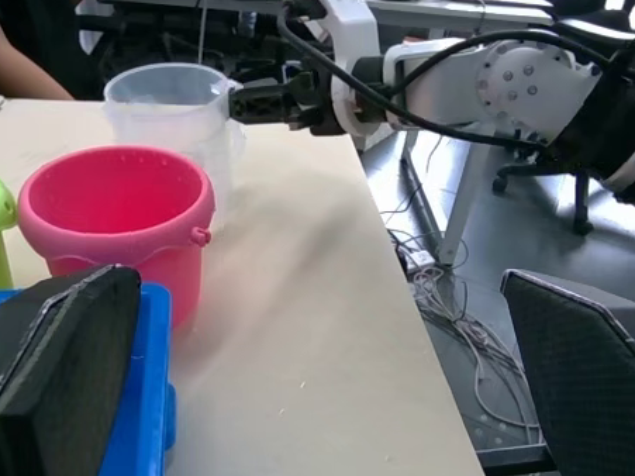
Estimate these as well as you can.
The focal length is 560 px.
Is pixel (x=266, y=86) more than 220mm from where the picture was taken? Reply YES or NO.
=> YES.
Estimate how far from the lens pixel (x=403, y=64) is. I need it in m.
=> 0.38m from the camera.
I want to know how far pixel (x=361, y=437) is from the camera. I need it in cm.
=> About 31cm from the camera.
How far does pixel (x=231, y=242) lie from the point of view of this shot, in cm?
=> 45cm.
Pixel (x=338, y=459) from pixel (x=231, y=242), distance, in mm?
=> I get 213mm.
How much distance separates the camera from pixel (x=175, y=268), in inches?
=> I'd estimate 13in.
